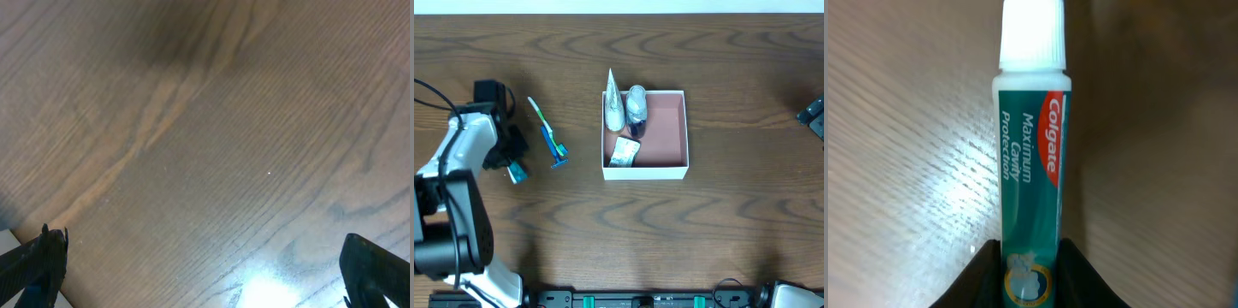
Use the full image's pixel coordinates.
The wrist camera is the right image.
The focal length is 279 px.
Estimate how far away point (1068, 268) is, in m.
0.071
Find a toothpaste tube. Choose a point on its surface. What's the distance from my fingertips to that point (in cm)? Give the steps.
Where the fingertips would meet: at (1020, 253), depth ≈ 9.5 cm
Toothpaste tube: at (1031, 154), depth ≈ 6.9 cm
Forward = object depth - fingertip depth = 6.9 - 9.5 = -2.6 cm
Right of the fingertips ≈ 0.3 cm
Down from the fingertips ≈ -3.4 cm
Straight-line distance = √(forward² + right² + down²) = √((-2.6)² + 0.3² + (-3.4)²) = 4.3 cm
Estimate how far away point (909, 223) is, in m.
0.134
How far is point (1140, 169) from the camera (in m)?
0.117
